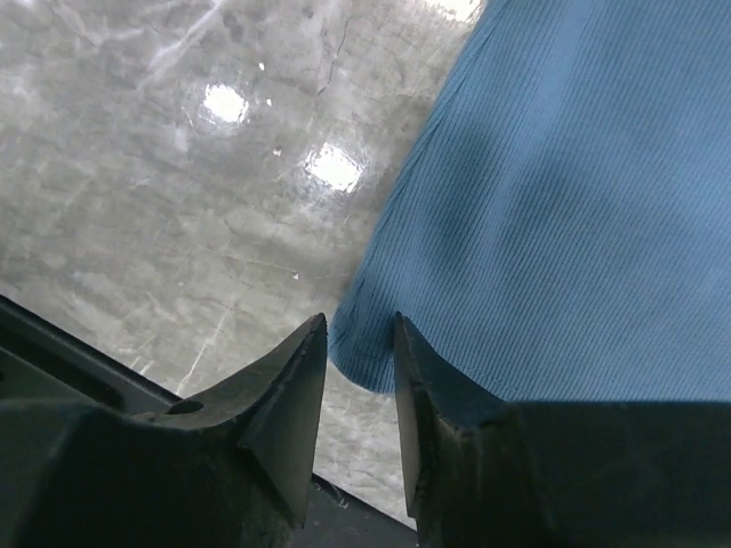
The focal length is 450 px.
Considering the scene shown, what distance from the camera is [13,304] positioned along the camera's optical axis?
0.631ft

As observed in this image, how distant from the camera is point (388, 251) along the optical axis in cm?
15.1

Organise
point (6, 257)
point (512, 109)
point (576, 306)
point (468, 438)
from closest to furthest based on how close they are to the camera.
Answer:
point (468, 438)
point (512, 109)
point (576, 306)
point (6, 257)

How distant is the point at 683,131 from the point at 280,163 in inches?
4.86

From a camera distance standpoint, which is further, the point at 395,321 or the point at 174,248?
the point at 174,248

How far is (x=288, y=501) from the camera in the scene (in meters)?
0.087

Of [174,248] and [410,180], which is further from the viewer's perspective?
[174,248]

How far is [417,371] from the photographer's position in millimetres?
96

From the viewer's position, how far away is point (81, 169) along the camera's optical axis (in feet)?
0.536

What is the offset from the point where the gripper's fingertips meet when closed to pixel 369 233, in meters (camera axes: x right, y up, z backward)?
(0.003, 0.032, -0.006)

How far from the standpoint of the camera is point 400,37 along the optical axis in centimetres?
13.2

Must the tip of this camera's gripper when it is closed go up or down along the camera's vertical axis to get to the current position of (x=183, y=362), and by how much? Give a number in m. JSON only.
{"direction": "down", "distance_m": 0.020}

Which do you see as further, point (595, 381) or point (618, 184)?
point (595, 381)

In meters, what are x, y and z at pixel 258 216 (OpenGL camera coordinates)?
(-0.041, 0.020, -0.159)

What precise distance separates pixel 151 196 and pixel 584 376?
6.66 inches

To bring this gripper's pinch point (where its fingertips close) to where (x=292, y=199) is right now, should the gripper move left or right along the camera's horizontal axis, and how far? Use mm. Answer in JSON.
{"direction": "left", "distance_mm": 23}

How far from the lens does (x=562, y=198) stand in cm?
14.0

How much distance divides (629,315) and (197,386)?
171mm

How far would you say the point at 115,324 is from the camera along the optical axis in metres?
0.186

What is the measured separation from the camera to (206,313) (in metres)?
0.177

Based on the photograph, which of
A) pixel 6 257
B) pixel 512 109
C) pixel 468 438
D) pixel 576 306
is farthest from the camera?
pixel 6 257

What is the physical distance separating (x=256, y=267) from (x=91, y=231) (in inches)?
2.64

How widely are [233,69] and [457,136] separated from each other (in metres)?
0.074

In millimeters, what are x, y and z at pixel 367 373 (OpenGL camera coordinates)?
(-3, -38, -168)

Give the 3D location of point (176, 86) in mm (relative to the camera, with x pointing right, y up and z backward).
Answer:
(-65, 61, -147)

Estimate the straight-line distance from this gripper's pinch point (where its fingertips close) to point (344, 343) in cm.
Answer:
1.8

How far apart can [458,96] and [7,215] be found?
0.582 feet
